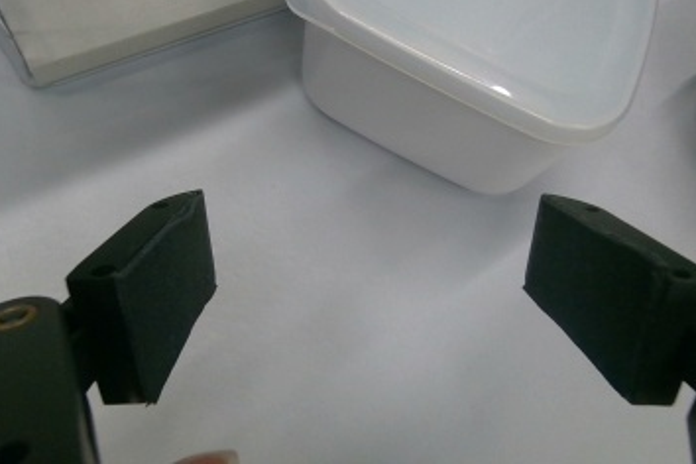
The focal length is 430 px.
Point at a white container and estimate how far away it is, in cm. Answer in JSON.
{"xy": [476, 81], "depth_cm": 13.7}
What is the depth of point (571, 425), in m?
0.165
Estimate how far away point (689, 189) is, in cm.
22.0
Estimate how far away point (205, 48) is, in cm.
20.0
